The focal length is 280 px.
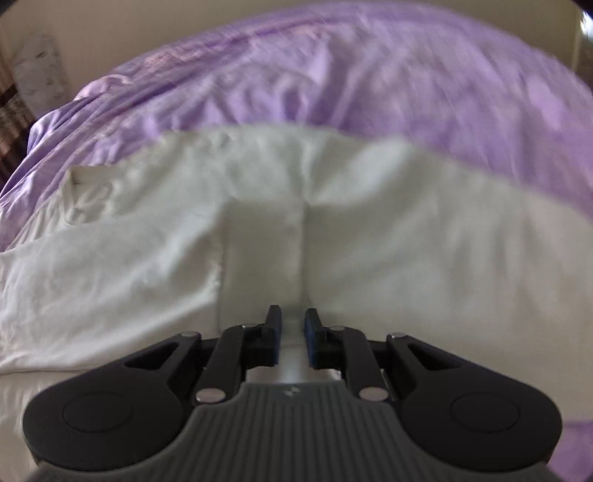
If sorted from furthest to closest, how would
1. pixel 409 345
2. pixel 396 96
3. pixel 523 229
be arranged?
pixel 396 96 → pixel 523 229 → pixel 409 345

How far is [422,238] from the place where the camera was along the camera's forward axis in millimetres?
174

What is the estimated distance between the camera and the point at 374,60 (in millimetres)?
312

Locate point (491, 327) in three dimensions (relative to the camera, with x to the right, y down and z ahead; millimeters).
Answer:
(118, 46, 130)

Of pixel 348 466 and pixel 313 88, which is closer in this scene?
pixel 348 466

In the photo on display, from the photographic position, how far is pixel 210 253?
0.184 meters

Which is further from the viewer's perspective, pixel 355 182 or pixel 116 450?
pixel 355 182

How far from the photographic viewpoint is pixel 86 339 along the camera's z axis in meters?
0.173

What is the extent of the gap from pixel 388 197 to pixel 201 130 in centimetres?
22.0

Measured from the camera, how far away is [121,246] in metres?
0.216

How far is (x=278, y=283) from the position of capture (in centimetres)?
16.7

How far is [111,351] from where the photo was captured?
0.545 feet

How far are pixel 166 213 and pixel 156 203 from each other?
2.4cm

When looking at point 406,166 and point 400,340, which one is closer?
point 400,340

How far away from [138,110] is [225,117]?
223mm

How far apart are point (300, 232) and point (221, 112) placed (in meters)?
0.215

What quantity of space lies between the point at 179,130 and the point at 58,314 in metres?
0.249

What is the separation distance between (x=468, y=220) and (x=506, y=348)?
0.092 metres

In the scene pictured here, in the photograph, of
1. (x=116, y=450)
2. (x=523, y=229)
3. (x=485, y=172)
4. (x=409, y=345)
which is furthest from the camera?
(x=485, y=172)

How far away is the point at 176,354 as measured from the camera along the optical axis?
0.240 feet

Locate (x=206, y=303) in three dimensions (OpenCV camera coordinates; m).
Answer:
(-0.053, 0.033, 0.165)

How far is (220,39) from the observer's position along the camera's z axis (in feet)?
1.888

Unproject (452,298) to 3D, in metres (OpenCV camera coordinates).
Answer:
(0.098, 0.030, 0.149)
